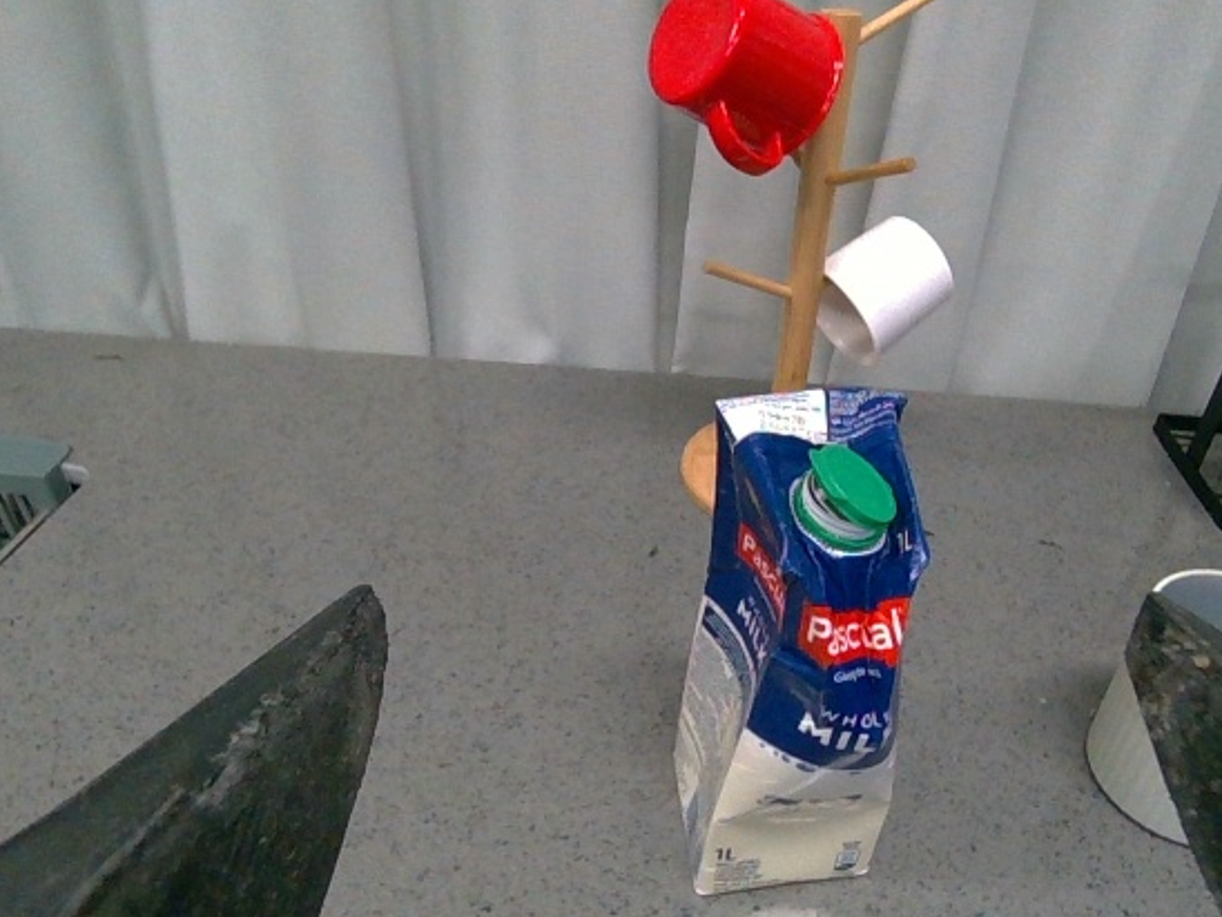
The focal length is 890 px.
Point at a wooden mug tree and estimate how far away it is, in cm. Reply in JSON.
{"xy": [819, 159], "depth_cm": 47.2}
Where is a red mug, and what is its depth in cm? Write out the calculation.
Pixel: (750, 63)
Opposite edges: (660, 20), (824, 118)
Span in the image = sqrt((824 - 660)^2 + (118 - 20)^2) = 191 px
Actual span ≈ 9.2 cm
Distance = focal length * actual span / span in the image = 890 * 9.2 / 191 = 42.9 cm
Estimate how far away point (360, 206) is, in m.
0.66
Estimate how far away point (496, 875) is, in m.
0.36
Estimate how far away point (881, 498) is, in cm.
27.0
